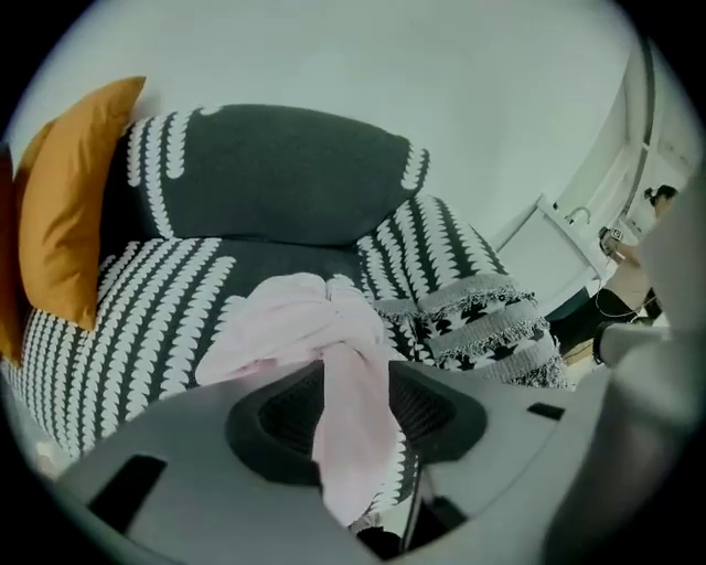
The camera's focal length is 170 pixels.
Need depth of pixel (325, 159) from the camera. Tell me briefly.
Around 29.5 cm.
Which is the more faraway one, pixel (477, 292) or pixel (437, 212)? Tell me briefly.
Farther: pixel (437, 212)
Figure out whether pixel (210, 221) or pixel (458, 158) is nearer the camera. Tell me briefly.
Pixel (210, 221) is nearer.
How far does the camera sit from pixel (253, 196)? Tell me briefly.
Roughly 29.8 cm.
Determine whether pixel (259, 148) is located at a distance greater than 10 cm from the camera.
yes
